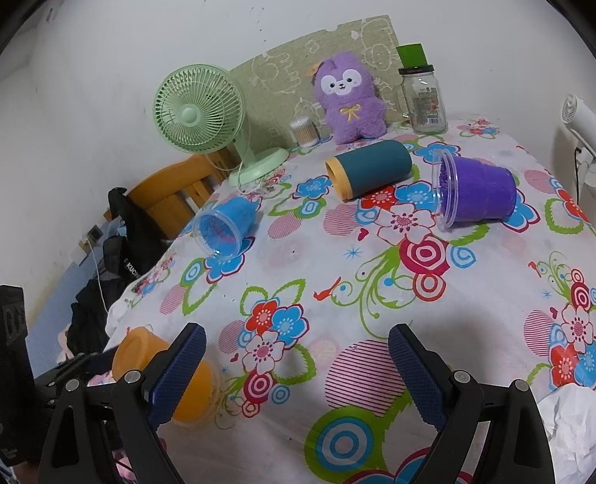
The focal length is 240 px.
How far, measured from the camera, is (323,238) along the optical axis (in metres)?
0.274

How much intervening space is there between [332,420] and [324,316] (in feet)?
0.290

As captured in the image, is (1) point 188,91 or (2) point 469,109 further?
(2) point 469,109

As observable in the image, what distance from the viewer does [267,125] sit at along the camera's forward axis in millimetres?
615

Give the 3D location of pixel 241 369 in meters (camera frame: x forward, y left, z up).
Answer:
(0.184, 0.050, -0.110)

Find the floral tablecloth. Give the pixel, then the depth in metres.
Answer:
(377, 305), 0.181 metres

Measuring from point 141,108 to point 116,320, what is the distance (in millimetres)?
703

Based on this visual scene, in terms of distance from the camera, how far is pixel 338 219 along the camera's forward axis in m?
0.290

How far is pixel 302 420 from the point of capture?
0.434 ft

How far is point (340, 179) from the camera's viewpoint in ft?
0.933

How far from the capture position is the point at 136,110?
0.625 metres

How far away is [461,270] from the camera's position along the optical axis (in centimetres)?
16.7

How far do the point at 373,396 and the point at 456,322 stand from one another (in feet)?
0.259

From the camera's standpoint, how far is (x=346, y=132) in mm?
471

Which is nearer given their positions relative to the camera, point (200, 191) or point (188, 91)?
point (188, 91)

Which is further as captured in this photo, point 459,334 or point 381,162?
point 381,162

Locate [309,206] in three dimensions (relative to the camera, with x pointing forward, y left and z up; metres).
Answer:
(0.342, -0.016, 0.051)

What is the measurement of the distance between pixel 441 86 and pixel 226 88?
489 mm
